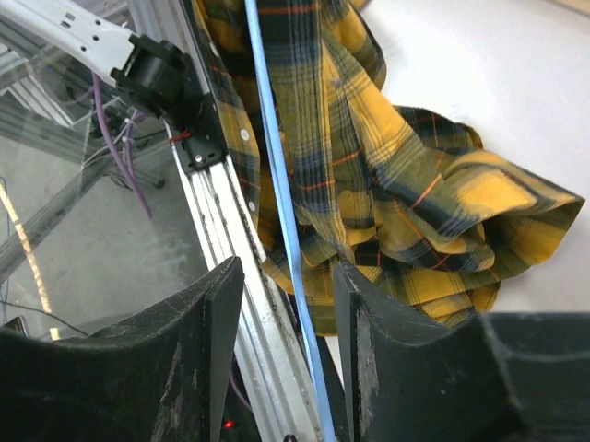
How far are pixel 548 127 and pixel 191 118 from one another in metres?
0.493

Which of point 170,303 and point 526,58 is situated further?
point 526,58

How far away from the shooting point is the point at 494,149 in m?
0.469

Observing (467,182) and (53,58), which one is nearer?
(467,182)

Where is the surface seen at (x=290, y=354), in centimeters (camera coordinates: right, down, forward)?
(-1.5, 18.1, 48.3)

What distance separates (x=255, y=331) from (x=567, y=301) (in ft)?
1.278

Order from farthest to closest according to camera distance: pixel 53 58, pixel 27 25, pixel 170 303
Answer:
pixel 53 58, pixel 27 25, pixel 170 303

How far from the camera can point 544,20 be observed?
482 mm

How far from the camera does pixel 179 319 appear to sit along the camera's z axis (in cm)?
8.6

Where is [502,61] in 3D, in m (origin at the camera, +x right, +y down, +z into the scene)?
(0.272, -0.213, 0.485)

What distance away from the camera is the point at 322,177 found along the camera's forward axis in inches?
8.80

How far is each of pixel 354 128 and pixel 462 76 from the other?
13.99 inches

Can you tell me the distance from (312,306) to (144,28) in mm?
553

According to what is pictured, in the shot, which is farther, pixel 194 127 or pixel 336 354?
pixel 194 127

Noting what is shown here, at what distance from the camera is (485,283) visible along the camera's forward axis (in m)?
0.420

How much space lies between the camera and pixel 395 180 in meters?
0.233

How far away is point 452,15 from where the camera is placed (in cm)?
51.0

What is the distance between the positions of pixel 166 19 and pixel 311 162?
562 mm

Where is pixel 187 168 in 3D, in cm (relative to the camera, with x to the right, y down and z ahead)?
(-17.5, -7.7, 55.3)

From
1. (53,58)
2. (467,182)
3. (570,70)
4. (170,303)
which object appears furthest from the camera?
(53,58)

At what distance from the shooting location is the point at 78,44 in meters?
0.402

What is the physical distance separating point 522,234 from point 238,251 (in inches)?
14.08

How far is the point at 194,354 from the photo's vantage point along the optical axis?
0.095 m
